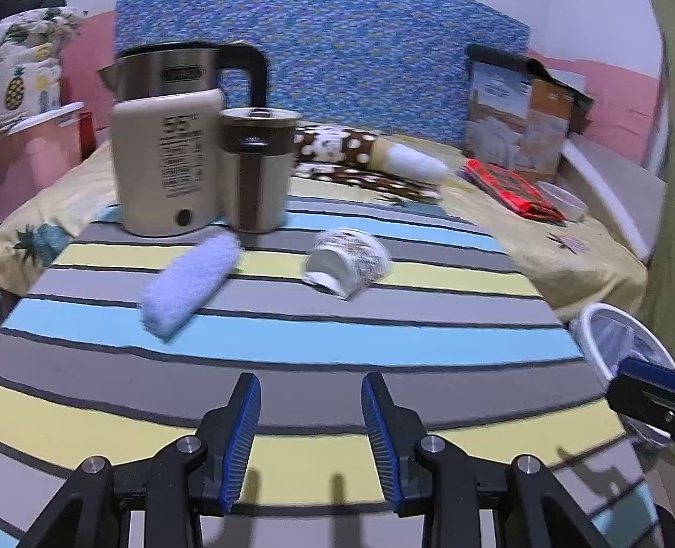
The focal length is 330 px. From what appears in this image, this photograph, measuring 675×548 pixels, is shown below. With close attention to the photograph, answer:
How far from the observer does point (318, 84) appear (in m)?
1.268

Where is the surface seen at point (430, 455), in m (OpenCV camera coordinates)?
(0.024, 0.045, 0.072)

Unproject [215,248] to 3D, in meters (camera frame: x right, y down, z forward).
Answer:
(-0.106, -0.024, 0.275)

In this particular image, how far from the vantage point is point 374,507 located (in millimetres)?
148

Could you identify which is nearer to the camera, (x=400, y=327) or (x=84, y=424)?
(x=84, y=424)

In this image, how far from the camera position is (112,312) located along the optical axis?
0.760 feet

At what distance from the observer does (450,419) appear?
207 mm

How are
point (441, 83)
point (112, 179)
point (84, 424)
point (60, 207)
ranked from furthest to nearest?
point (441, 83) → point (112, 179) → point (60, 207) → point (84, 424)

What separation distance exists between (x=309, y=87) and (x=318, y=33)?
25.7 centimetres

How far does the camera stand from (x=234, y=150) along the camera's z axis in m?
0.314

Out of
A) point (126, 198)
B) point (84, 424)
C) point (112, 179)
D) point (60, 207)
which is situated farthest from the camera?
point (112, 179)

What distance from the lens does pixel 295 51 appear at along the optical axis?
1.162m

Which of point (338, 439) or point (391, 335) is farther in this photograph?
point (391, 335)

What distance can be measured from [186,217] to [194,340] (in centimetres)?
17.6

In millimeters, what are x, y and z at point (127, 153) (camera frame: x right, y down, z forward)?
(-219, -133, 282)

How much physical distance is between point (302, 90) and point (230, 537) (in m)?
1.480

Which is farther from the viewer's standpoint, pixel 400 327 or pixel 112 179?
pixel 112 179

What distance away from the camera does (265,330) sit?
0.823ft

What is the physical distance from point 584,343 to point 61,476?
19.58 inches

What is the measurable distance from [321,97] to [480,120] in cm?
72.5

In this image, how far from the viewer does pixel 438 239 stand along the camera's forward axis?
442 mm

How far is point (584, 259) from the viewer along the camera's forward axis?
738 millimetres

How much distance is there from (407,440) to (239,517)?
117mm
